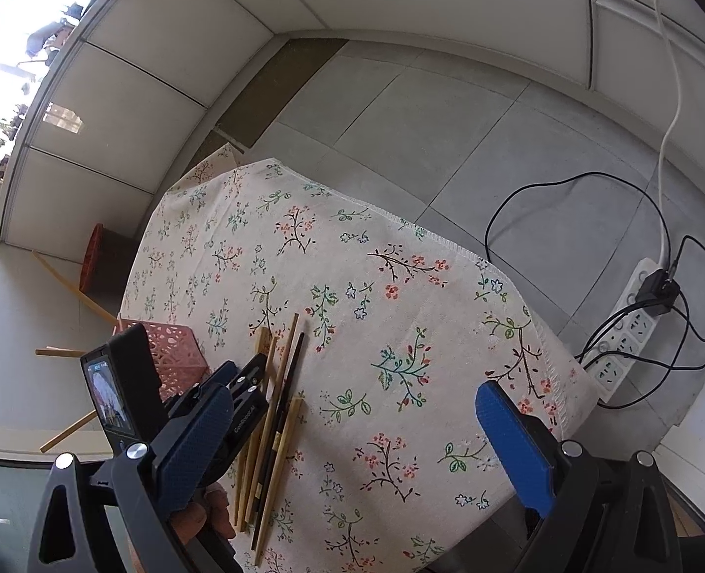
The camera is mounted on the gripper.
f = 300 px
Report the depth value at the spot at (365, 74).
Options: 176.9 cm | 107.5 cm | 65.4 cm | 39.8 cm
65.4 cm
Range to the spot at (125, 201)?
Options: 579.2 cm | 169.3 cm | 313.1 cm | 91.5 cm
91.5 cm
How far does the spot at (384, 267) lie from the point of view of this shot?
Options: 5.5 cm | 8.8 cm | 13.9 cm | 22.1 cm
22.1 cm
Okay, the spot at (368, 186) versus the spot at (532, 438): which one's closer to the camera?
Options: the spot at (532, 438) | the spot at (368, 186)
the spot at (532, 438)
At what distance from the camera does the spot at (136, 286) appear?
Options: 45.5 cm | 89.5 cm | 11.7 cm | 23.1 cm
45.5 cm
